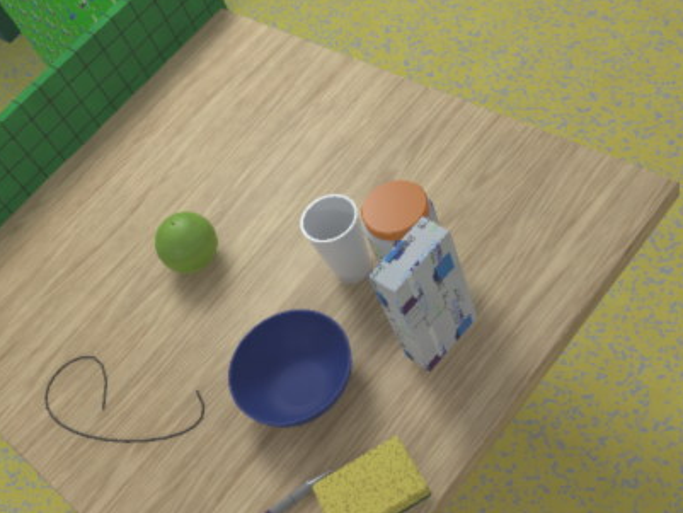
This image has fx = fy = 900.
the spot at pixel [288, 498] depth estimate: 97.9 centimeters
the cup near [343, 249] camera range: 106.9 centimeters
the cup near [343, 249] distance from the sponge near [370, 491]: 28.7 centimeters
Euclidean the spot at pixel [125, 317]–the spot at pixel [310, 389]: 30.9 centimeters
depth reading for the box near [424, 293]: 94.4 centimeters
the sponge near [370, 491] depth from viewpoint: 94.5 centimeters
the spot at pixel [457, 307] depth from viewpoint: 101.0 centimeters
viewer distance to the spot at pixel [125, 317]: 121.4 centimeters
